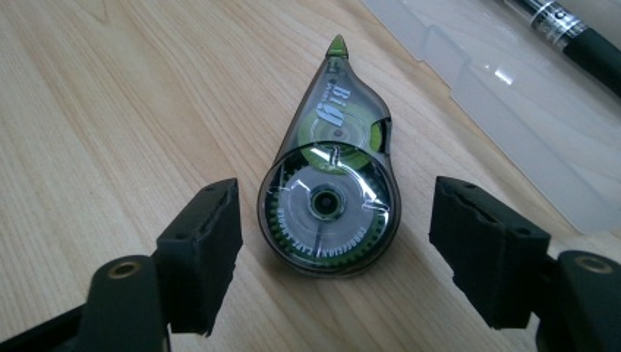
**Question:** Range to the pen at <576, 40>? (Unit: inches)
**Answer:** around 5.2 in

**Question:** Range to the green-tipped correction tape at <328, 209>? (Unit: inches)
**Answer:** around 4.3 in

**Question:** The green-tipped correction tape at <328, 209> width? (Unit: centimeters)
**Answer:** around 4.4 cm

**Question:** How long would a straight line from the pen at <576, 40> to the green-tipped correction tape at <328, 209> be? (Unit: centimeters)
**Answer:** around 12.8 cm

